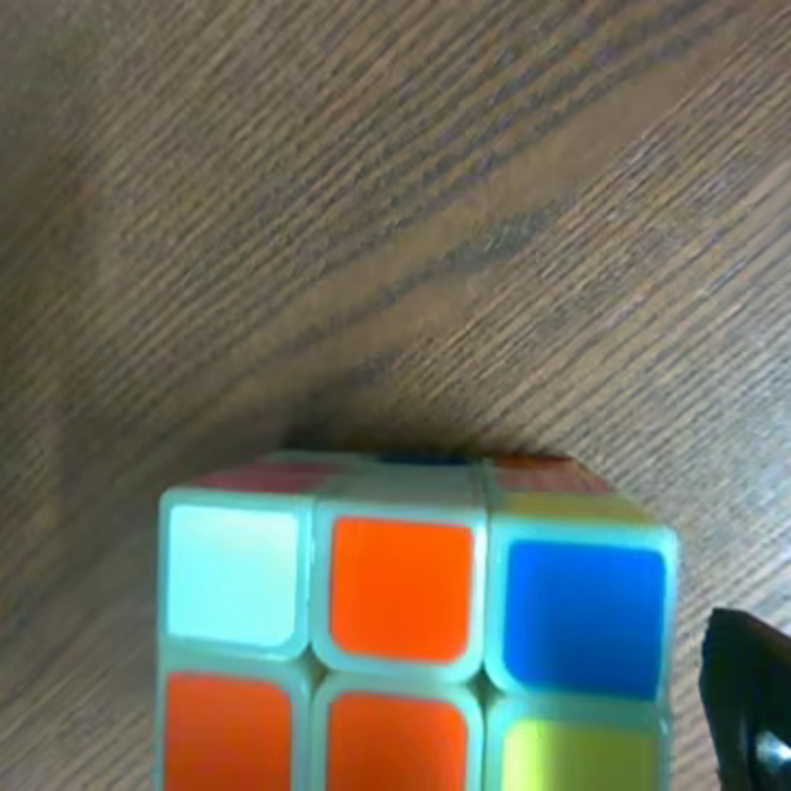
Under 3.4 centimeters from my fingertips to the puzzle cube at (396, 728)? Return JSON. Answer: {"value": true}
